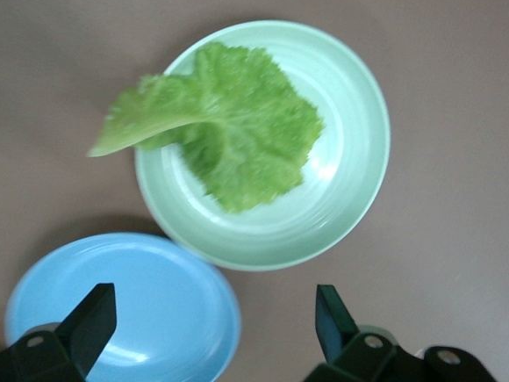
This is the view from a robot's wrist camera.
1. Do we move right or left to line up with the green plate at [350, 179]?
right
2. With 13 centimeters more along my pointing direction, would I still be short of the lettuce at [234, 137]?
no
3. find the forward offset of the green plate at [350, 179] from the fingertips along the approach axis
approx. 0.132 meters
